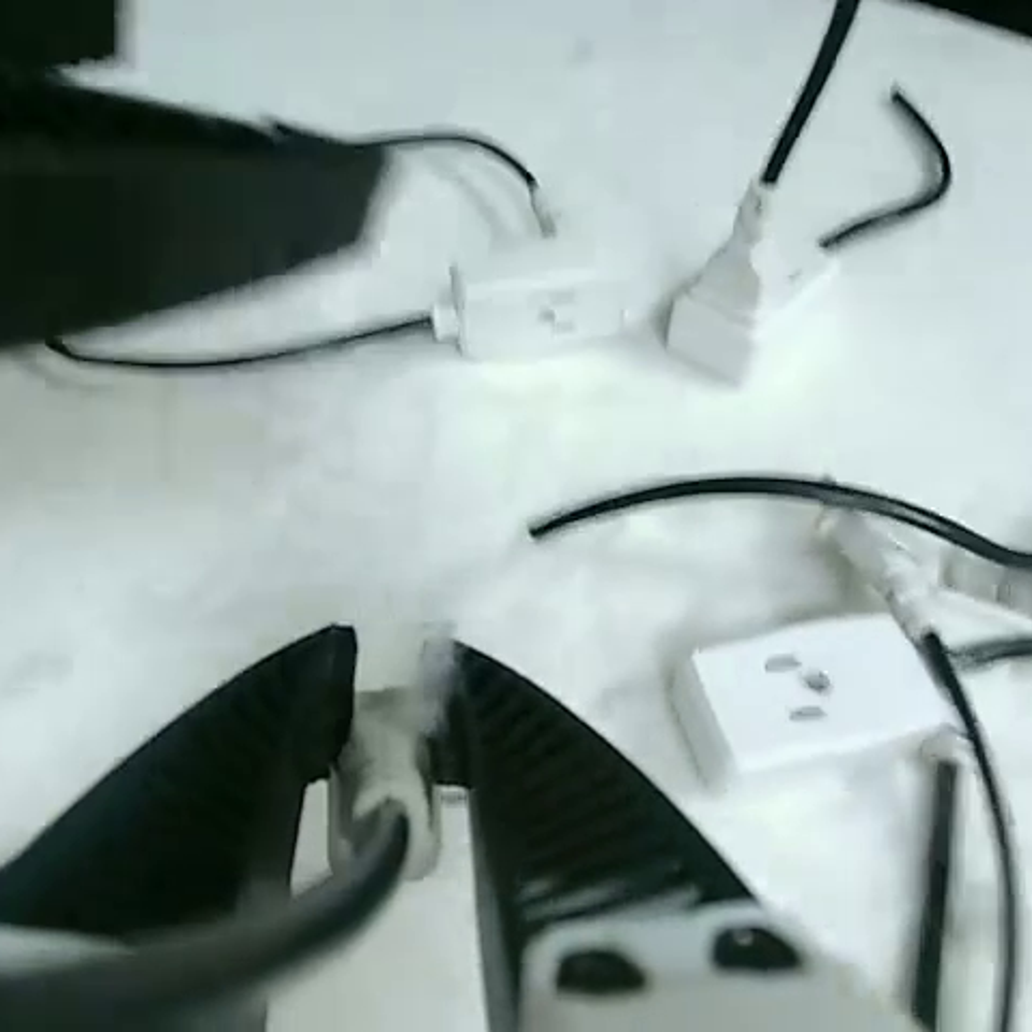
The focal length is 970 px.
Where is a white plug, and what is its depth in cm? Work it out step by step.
Location: (760, 278)
Endpoints: (701, 366), (789, 234)
Size in pixels = sqrt((789 - 701)^2 + (366 - 234)^2) = 159 px
Real size ≈ 4.3 cm
Distance = focal length * real size / size in pixels = 970 * 4.3 / 159 = 26.2 cm
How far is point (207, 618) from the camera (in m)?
0.24
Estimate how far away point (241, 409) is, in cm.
29.2
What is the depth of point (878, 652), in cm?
20.3
